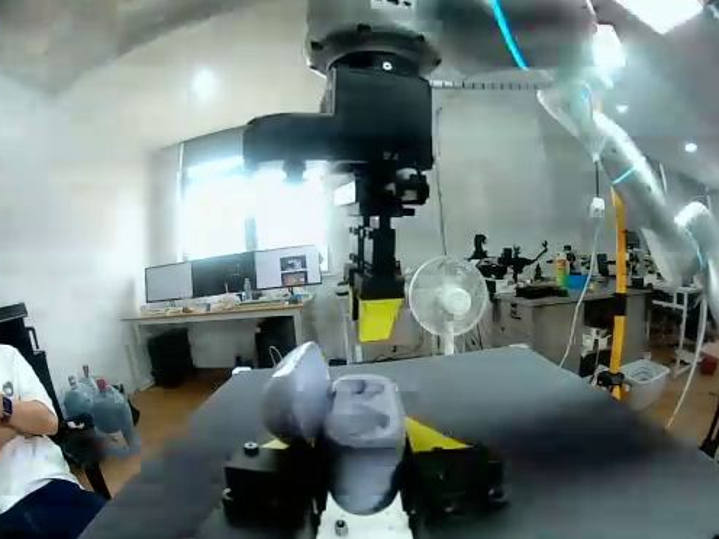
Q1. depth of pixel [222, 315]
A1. 2.03 metres

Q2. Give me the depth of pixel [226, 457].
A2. 0.30 metres

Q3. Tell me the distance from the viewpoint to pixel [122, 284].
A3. 2.20 metres

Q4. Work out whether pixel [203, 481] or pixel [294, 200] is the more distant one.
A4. Pixel [294, 200]

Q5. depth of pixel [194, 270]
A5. 2.49 metres

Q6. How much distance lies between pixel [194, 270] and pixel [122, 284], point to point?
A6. 0.76 metres

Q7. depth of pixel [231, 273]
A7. 2.51 metres

